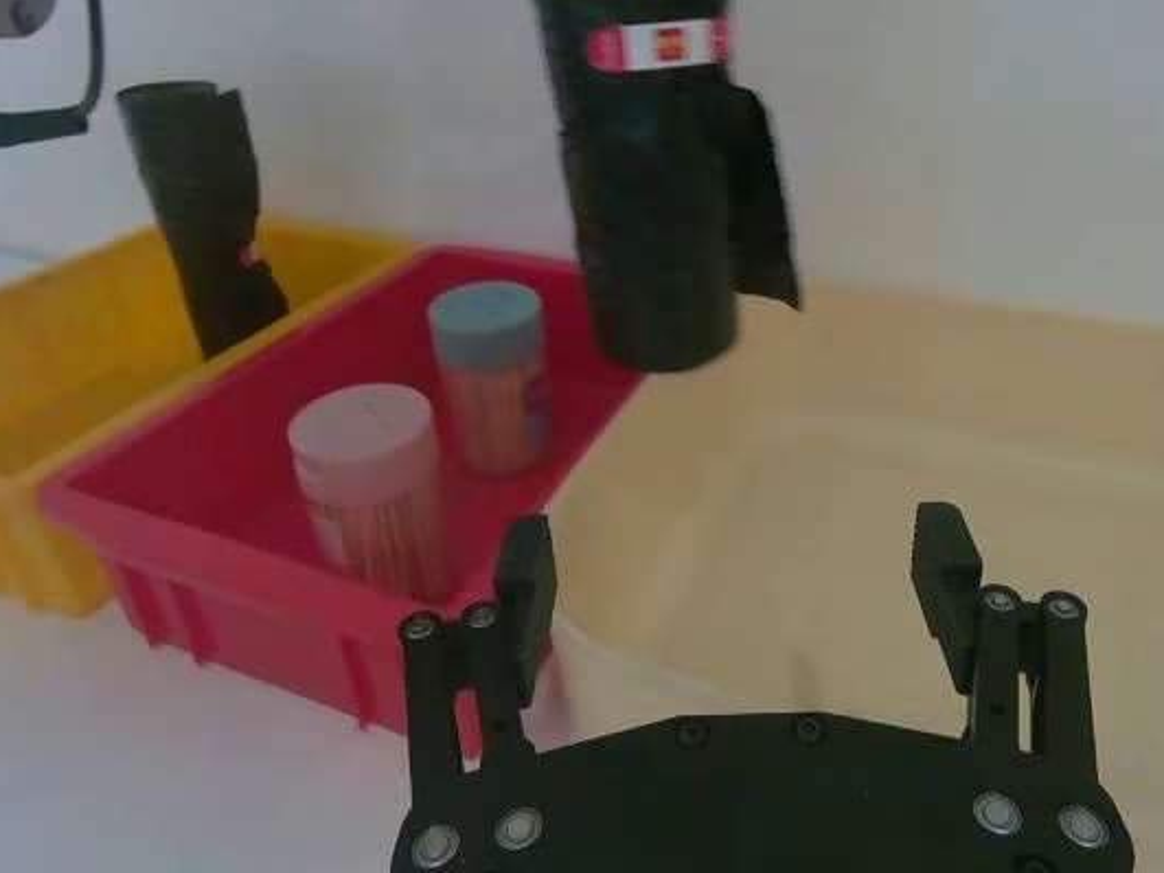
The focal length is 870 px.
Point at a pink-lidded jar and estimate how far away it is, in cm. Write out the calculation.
Location: (364, 444)
Endpoints: (307, 506), (441, 487)
Size in the image = sqrt((441 - 307)^2 + (506 - 487)^2) = 135 px
True size: about 4.6 cm
Depth = focal length * true size / size in the image = 870 * 4.6 / 135 = 29.6 cm
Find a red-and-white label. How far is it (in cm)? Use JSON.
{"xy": [665, 44], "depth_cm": 20.2}
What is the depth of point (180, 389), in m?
0.352
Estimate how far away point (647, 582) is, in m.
0.344
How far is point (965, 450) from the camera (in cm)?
42.7
